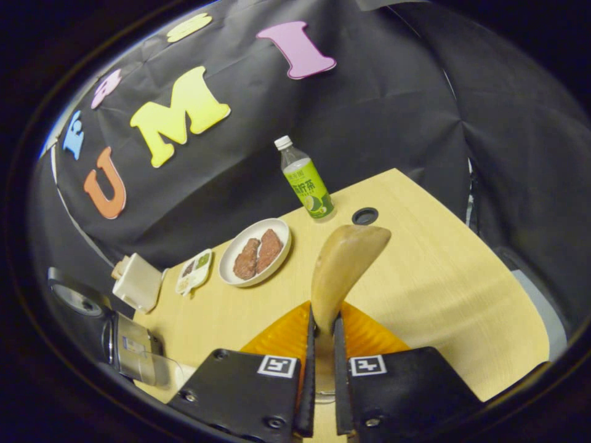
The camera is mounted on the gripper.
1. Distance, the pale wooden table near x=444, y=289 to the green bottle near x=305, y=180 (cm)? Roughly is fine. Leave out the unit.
32
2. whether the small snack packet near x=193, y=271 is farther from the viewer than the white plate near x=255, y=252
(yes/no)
yes
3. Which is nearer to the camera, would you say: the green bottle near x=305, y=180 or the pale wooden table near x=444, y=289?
pale wooden table
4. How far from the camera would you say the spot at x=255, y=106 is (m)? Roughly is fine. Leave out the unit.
0.51
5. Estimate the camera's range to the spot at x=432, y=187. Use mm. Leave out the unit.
643
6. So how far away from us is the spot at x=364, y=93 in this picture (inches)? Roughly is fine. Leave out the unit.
19
